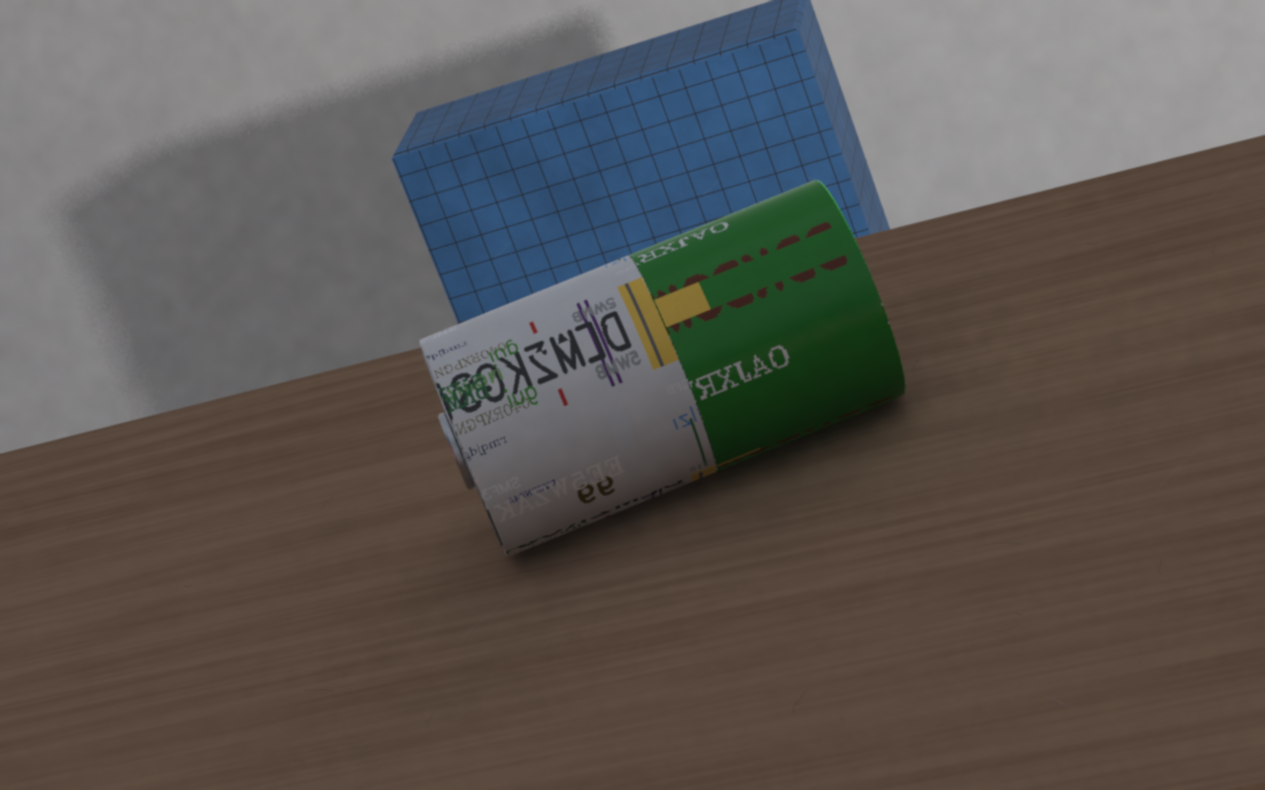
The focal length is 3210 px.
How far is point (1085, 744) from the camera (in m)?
0.349
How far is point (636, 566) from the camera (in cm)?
43.5
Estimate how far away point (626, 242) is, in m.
2.487
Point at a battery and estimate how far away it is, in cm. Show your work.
Location: (664, 366)
Opposite edges: (453, 452), (873, 281)
Size in the image = √((873 − 453)² + (452 − 281)²) = 453 px
Actual size ≈ 6.2 cm
Distance = focal length × actual size / size in the image = 3210 × 6.2 / 453 = 43.9 cm
